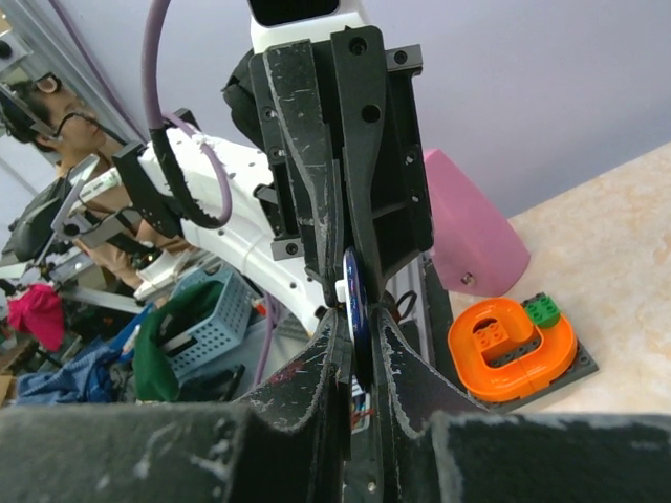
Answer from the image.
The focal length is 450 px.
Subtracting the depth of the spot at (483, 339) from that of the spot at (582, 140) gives 7.4 inches.
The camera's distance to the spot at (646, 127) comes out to 26.0 inches.
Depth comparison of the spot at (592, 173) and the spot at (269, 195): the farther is the spot at (592, 173).
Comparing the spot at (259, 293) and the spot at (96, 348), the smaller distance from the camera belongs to the spot at (259, 293).
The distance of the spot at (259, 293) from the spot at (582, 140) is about 24.3 inches.
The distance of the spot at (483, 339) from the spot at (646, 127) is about 18.2 inches.
